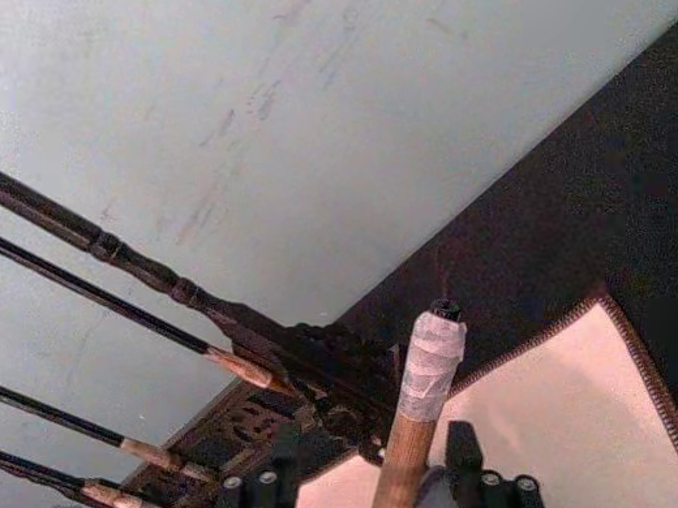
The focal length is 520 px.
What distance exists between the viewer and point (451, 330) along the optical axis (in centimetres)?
14.3

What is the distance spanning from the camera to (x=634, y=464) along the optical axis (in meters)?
0.19

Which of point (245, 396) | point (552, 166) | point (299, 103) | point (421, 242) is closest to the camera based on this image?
point (245, 396)

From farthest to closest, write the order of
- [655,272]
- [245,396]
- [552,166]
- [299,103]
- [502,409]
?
[299,103] → [552,166] → [245,396] → [502,409] → [655,272]

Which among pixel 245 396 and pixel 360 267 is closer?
pixel 245 396

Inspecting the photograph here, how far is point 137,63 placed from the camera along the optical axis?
1.146 feet

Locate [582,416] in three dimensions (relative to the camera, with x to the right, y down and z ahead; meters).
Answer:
(0.108, 0.072, 0.222)

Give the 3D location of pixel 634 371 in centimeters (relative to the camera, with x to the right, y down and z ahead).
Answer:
(12.6, 5.0, 21.2)

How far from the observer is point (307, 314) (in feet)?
1.62

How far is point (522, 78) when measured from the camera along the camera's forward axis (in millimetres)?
343

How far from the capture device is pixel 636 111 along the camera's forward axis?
0.30m

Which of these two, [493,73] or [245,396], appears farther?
[493,73]

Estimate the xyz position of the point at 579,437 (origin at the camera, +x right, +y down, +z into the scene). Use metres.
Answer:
(0.106, 0.080, 0.218)

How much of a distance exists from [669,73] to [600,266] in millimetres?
125

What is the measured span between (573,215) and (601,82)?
11.0 centimetres

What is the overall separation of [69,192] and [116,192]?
39 millimetres

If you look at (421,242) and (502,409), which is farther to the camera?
(421,242)

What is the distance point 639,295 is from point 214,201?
1.011ft

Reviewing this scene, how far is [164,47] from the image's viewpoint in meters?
0.34

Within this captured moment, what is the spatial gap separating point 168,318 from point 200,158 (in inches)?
7.40

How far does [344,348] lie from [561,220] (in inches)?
5.87

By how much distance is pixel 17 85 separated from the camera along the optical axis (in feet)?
1.20

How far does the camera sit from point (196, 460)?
0.35 metres
